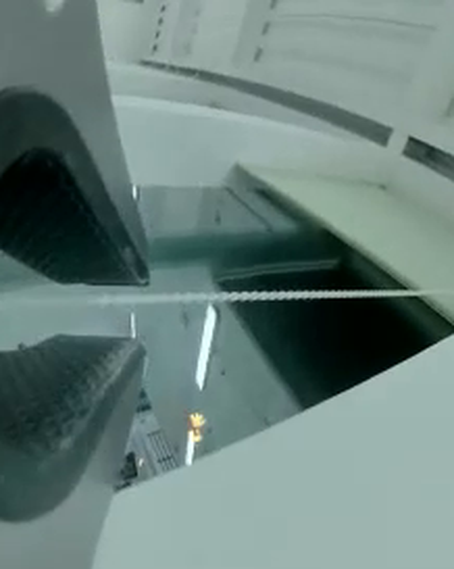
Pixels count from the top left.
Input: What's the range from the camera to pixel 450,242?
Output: ~796 mm
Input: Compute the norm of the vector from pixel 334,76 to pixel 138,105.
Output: ~1503 mm
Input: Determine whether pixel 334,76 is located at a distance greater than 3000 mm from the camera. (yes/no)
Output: no
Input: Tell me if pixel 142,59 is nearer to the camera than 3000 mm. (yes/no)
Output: no
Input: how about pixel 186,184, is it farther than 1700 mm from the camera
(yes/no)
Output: no
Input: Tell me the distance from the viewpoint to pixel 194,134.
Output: ~771 mm
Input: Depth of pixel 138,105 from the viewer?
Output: ~703 mm
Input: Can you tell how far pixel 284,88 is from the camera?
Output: ~1772 mm
